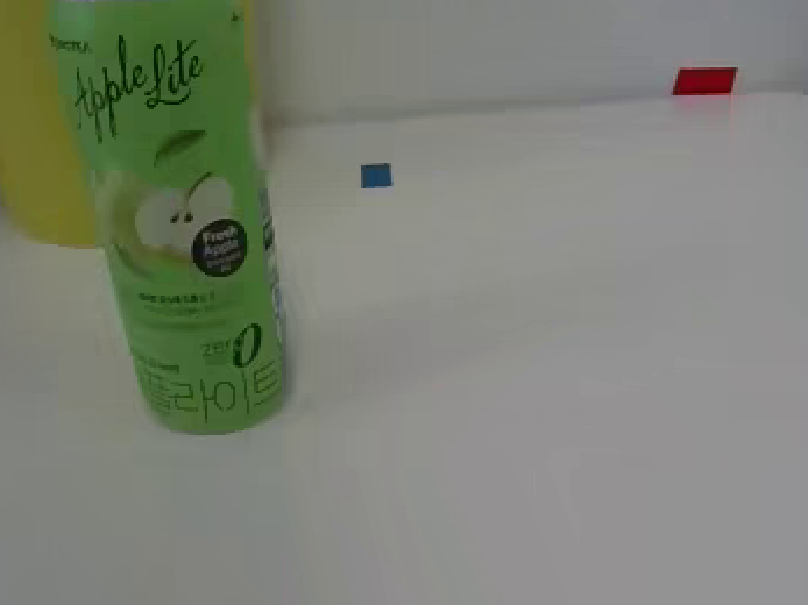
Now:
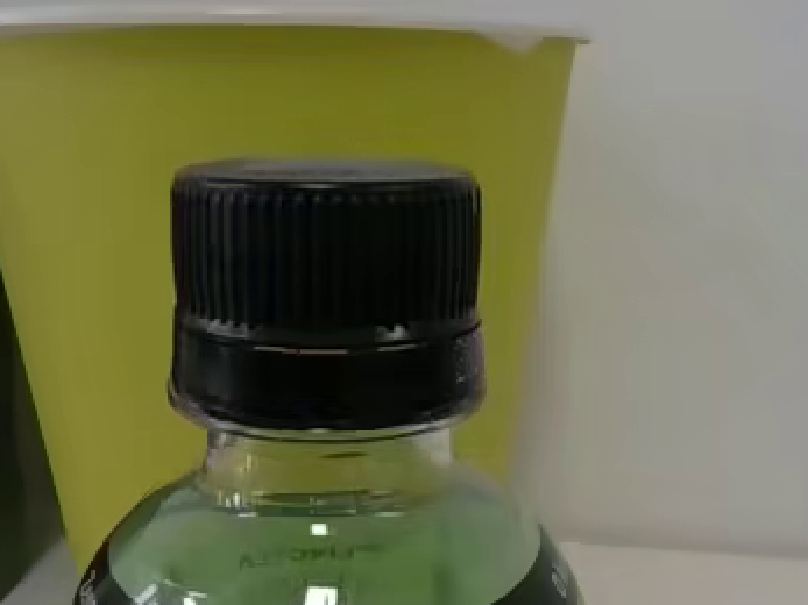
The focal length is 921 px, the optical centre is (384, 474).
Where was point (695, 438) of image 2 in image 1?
[397, 30]
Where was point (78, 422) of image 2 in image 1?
out of view
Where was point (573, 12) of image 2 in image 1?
out of view
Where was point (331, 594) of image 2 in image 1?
out of view
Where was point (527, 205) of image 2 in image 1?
out of view
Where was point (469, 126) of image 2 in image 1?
out of view
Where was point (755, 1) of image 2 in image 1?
out of view
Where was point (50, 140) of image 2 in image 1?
out of view
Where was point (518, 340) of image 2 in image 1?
out of view
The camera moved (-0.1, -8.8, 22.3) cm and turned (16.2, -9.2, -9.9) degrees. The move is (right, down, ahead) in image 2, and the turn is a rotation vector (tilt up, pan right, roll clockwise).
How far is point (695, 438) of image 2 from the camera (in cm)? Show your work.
Match in image 1: (397, 30)
Lens distortion: small
With the camera's turn undone = (397, 30) rotated by (-16.2, 9.2, 9.9) degrees = (589, 333)
Parallax in x = 589 - 695 = -106 px
Pixels from centre = 589 - 384 = 205 px
Depth = (focal length * move right - pixels from centre * move ahead) / parallax = (921 * (-0.1) - 205 * 22.3) / (-106) = (-92.1 - 4571.5) / (-106) = -4663.6 / (-106) = 44.0 cm
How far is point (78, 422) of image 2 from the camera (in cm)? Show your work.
Match in image 1: out of view, so can't triangulate
Depth by eye ≈ 28.3 cm
